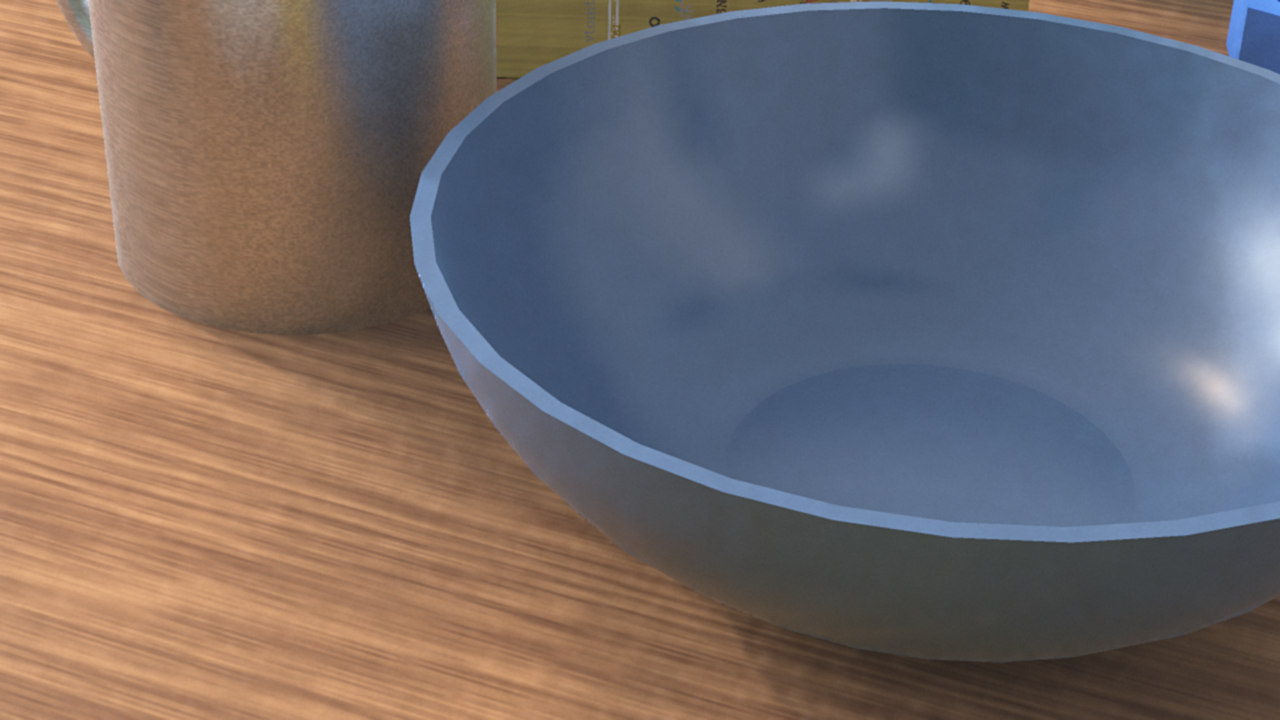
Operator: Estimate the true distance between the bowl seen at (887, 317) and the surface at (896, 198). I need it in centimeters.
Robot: around 2.2 centimetres
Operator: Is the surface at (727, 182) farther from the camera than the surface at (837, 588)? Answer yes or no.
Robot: yes
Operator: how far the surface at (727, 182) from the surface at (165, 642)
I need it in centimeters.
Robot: around 13.0 centimetres
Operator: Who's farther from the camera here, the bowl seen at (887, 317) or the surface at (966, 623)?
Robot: the bowl seen at (887, 317)
